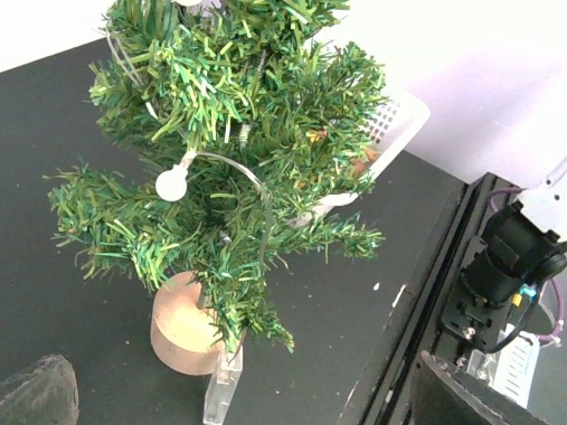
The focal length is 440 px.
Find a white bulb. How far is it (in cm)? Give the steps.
Position in the image: (171, 186)
Edges: (171, 169), (171, 201)
Apparent size = 201 − 169 = 32 px
True size ≈ 1.6 cm
Distance = focal length × true size ÷ apparent size = 440 × 1.6 ÷ 32 = 22.0 cm
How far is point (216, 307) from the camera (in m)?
0.244
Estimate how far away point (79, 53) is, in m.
0.789
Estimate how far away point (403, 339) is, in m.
0.521
